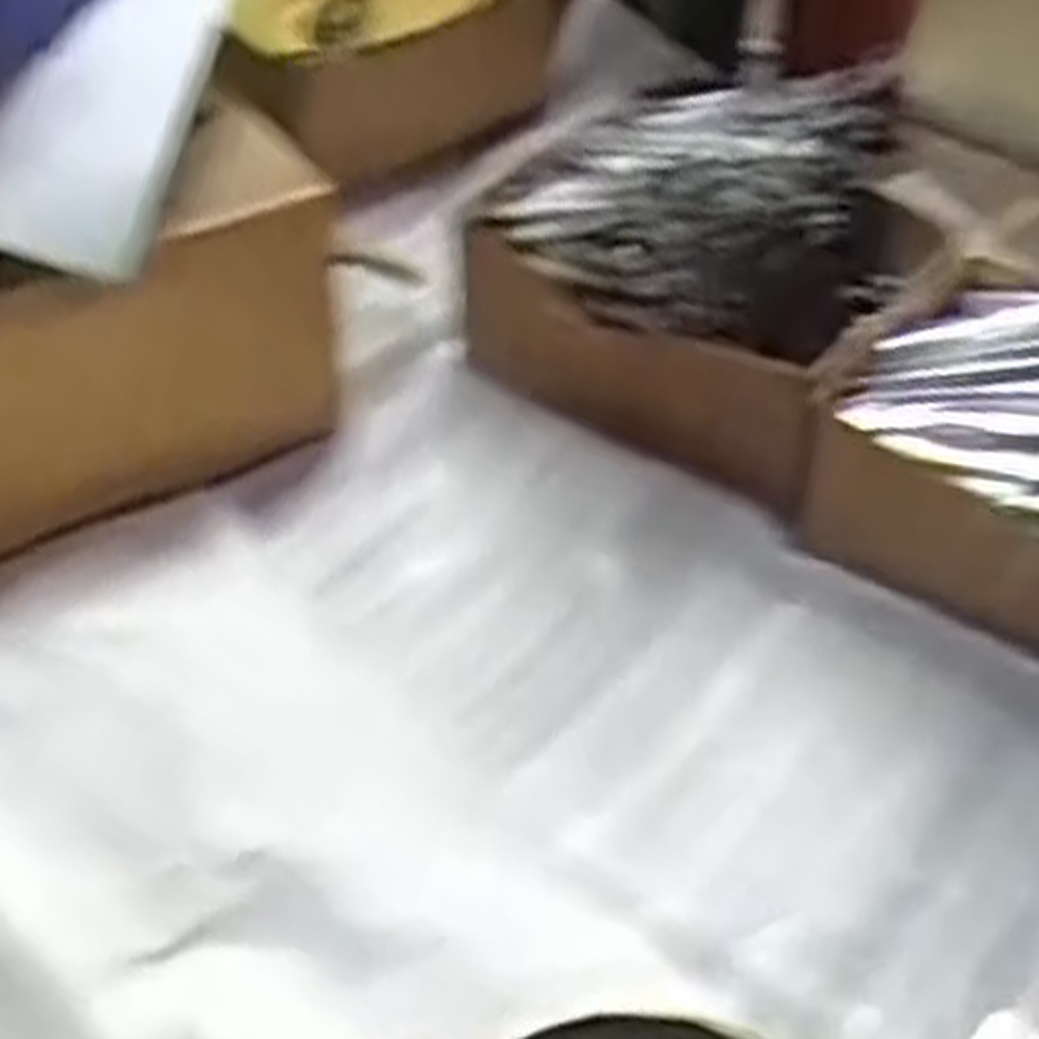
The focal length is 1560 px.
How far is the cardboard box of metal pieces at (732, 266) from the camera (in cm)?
58.4
